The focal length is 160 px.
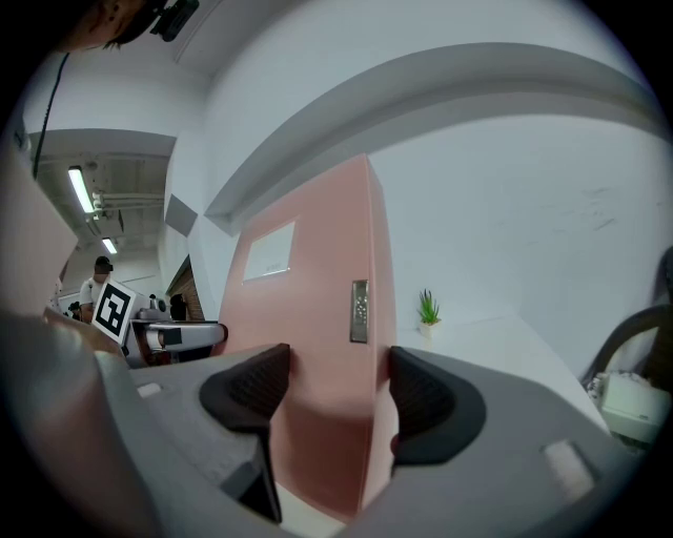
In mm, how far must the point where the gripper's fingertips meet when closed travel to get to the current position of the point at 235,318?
97

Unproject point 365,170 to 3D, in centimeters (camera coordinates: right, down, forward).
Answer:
(2.3, -7.9, 11.6)

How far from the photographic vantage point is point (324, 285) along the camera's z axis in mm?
98

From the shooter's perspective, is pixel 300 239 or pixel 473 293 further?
pixel 473 293

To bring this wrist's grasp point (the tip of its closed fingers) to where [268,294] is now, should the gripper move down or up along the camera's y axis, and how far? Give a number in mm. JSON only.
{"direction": "up", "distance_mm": 32}

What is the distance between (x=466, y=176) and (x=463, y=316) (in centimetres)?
39.6

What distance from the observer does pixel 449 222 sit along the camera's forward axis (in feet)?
1.21

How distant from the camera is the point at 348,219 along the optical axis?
4.14 inches

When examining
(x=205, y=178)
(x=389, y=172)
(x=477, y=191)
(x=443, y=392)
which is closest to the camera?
(x=443, y=392)

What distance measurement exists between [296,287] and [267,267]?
0.04 metres

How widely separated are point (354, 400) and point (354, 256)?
0.08 m

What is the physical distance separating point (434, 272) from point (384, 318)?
40.2 centimetres

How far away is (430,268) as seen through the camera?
0.41 m

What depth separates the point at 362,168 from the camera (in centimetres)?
11.7

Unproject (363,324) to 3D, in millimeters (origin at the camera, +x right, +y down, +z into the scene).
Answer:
(14, 30, 80)

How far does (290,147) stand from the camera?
51.7 centimetres

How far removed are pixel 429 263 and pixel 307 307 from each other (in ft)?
1.38

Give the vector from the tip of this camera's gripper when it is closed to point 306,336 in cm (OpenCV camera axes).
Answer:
(-1.2, -1.0, -1.2)

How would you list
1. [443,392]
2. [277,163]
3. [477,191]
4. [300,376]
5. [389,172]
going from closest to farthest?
[443,392] → [300,376] → [477,191] → [389,172] → [277,163]

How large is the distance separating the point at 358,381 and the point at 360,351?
16mm

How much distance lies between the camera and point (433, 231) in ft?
1.29

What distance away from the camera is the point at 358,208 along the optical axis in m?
0.11

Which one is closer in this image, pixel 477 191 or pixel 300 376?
pixel 300 376

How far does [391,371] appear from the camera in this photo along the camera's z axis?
0.264 feet

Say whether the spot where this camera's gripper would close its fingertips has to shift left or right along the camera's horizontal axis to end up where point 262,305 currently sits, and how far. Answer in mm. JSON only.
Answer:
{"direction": "left", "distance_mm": 53}

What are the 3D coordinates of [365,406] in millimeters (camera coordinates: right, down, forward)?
(14, 68, 63)

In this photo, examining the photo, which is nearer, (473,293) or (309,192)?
(309,192)
